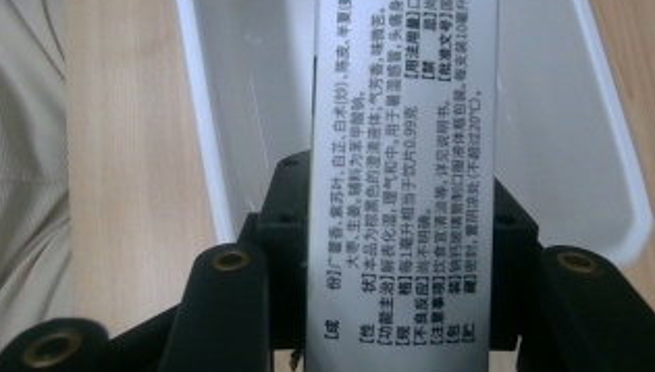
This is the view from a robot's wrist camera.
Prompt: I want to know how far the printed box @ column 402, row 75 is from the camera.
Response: Approx. 7 cm.

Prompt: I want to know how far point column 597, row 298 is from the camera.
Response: Approx. 7 cm.

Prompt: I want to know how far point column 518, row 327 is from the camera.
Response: Approx. 8 cm.

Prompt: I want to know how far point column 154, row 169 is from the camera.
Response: Approx. 31 cm.

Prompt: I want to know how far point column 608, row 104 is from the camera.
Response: Approx. 20 cm.

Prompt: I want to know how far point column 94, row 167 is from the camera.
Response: Approx. 32 cm.

